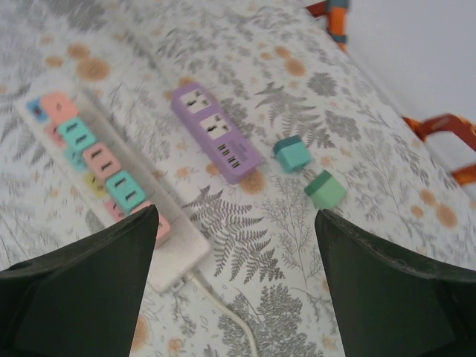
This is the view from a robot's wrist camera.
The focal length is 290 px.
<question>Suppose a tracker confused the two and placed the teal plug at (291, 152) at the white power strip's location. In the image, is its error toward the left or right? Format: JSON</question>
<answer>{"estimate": "left"}</answer>
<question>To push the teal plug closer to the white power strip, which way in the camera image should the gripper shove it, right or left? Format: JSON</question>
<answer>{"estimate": "left"}</answer>
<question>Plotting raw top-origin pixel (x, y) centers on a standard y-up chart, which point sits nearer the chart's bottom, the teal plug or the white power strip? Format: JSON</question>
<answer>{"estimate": "the teal plug"}</answer>
